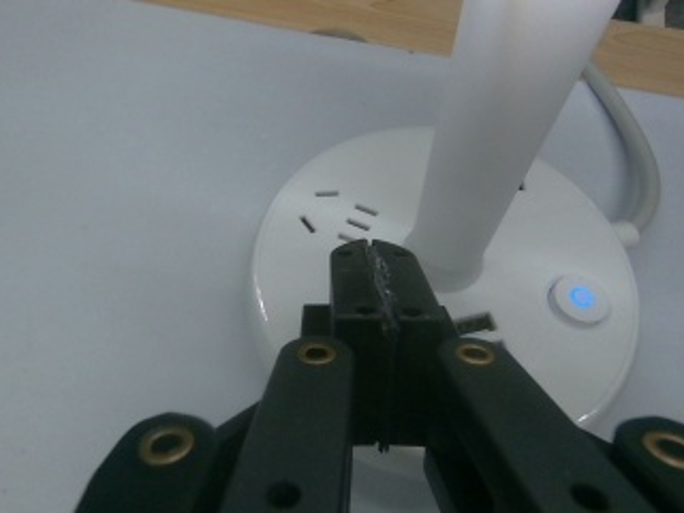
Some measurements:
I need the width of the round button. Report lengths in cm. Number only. 1.7
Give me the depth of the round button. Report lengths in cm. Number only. 13.4
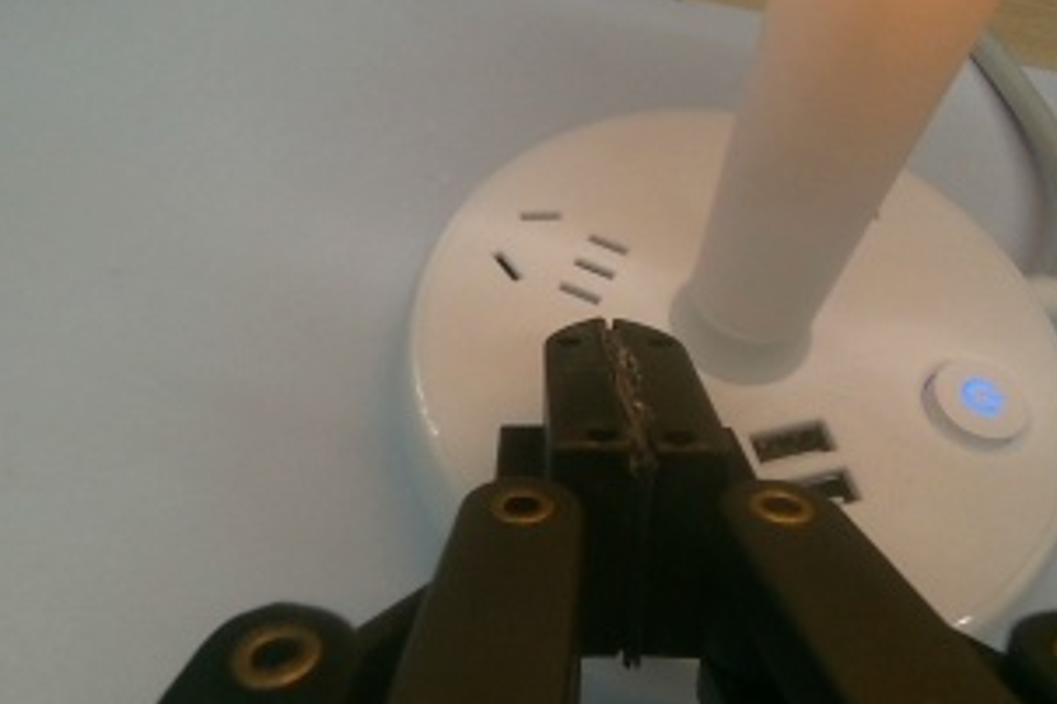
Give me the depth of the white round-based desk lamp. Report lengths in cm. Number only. 10.9
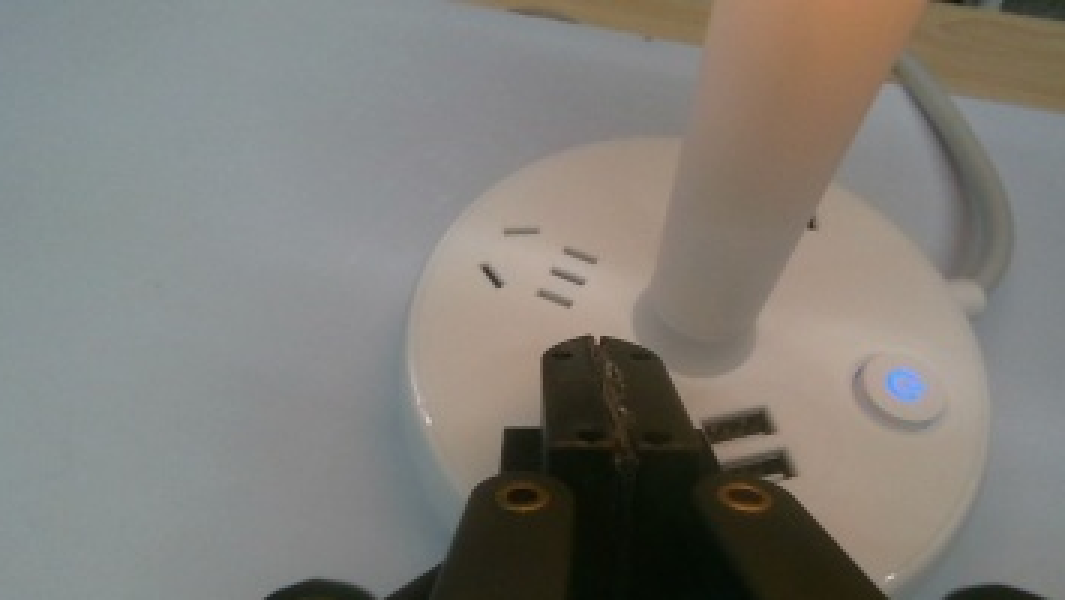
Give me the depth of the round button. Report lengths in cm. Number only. 12.6
